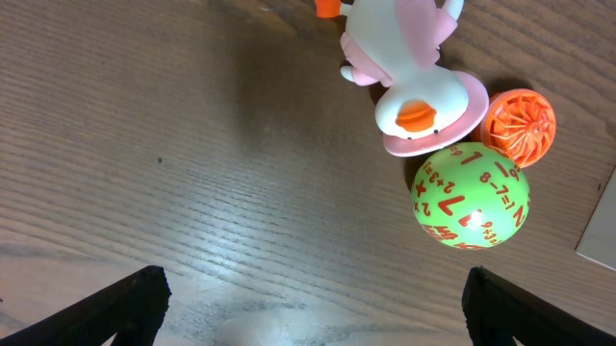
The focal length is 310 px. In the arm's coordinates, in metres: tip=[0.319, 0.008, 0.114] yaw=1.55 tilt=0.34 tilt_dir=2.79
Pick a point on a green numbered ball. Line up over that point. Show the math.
Green numbered ball: pixel (469, 188)
Spot straight below the gripper: (288, 198)
Offset right in the picture: about 0.093 m
Offset up in the picture: about 0.017 m
Picture right, in the arm's axes = (cos(yaw), sin(yaw)) = (cos(1.55), sin(1.55)) = (0.021, 1.000)
Picture up, in the arm's axes = (-sin(yaw), cos(yaw)) = (-1.000, 0.021)
Move = offset right * picture right + offset up * picture up = 0.093 * (0.021, 1.000) + 0.017 * (-1.000, 0.021) = (-0.015, 0.093) m
Target = tip + move = (0.319, 0.008) + (-0.015, 0.093) = (0.304, 0.101) m
Length of the move = sqrt((-0.015)^2 + 0.093^2) = 0.094 m
Lined up to begin with (within 0.02 m)? 0.094 >= 0.02, so no
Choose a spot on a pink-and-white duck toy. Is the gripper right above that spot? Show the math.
Pink-and-white duck toy: pixel (433, 104)
Spot straight below the gripper: (288, 198)
Offset right in the picture: about 0.075 m
Offset up in the picture: about 0.062 m
Picture right, in the arm's axes = (cos(yaw), sin(yaw)) = (cos(1.55), sin(1.55)) = (0.021, 1.000)
Picture up, in the arm's axes = (-sin(yaw), cos(yaw)) = (-1.000, 0.021)
Move = offset right * picture right + offset up * picture up = 0.075 * (0.021, 1.000) + 0.062 * (-1.000, 0.021) = (-0.060, 0.076) m
Target = tip + move = (0.319, 0.008) + (-0.060, 0.076) = (0.259, 0.084) m
Length of the move = sqrt((-0.060)^2 + 0.076^2) = 0.097 m
Lined up (within 0.02 m)? 0.097 >= 0.02, so no
